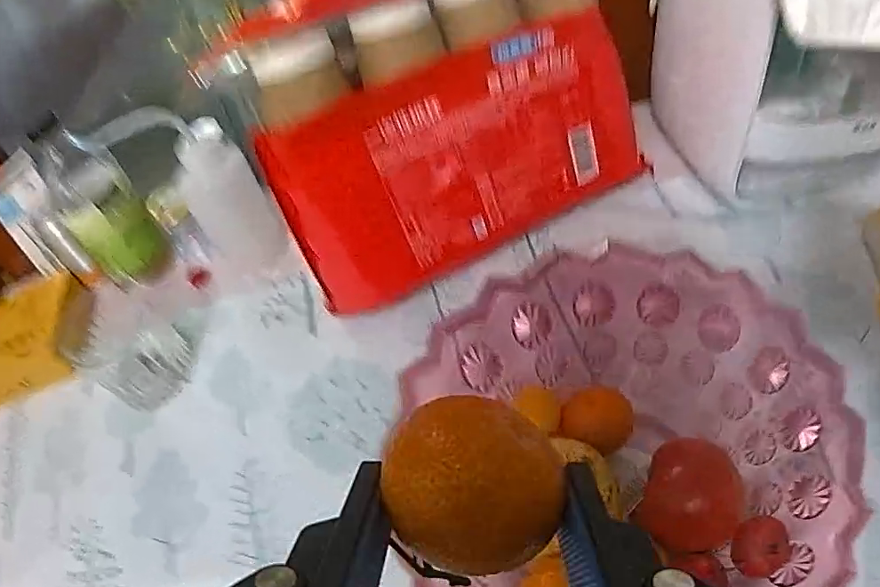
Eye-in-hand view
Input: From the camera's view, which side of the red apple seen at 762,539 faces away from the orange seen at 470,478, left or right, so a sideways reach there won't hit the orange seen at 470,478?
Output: Right
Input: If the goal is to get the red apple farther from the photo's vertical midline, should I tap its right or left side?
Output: Left
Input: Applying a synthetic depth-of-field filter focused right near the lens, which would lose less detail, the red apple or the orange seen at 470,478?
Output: The orange
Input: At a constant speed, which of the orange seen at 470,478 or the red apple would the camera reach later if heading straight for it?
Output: The red apple
